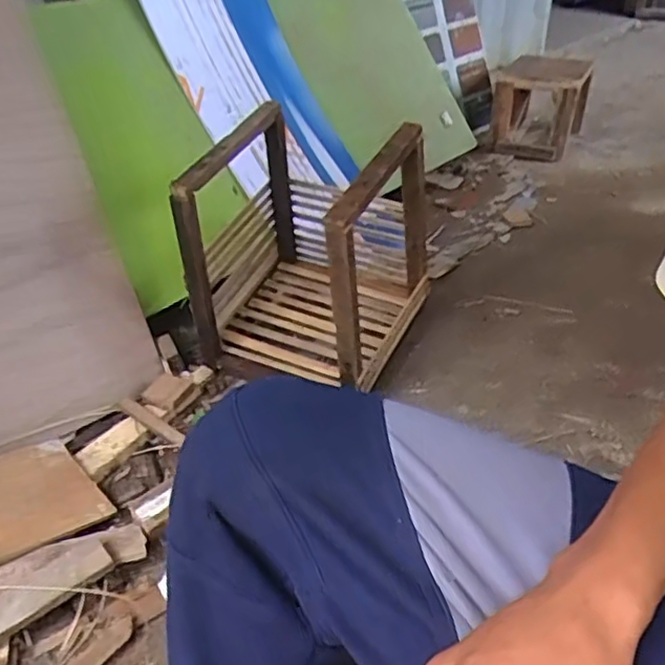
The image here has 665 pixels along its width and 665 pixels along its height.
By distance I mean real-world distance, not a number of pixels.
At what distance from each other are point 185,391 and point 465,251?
0.775 m

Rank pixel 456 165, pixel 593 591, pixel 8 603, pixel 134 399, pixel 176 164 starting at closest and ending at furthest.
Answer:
pixel 593 591, pixel 8 603, pixel 134 399, pixel 176 164, pixel 456 165

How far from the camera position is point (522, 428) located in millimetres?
1064

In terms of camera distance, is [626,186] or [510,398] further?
[626,186]

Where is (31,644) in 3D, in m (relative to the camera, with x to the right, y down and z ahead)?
(-0.344, 0.357, 0.776)

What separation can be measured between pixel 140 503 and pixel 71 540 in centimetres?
9.3

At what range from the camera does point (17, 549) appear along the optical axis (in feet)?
2.735

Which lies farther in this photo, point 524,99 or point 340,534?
point 524,99

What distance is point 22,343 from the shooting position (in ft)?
3.292

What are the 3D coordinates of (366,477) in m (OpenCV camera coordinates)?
(0.019, 0.079, 0.369)

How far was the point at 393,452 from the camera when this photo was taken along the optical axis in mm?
374

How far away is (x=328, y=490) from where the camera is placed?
0.363 meters

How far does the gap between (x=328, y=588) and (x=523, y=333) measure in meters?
1.010

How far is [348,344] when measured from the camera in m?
1.001

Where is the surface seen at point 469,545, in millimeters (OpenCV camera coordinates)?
(75, 117, 370)

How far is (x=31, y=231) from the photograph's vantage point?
41.17 inches

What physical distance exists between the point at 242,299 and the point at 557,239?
2.797 feet

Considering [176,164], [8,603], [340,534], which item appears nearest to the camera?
[340,534]

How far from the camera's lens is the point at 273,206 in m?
1.226

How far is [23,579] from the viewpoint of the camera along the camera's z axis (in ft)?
2.575

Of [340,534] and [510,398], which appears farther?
[510,398]

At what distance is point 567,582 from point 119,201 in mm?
1084

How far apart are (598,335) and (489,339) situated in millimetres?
216
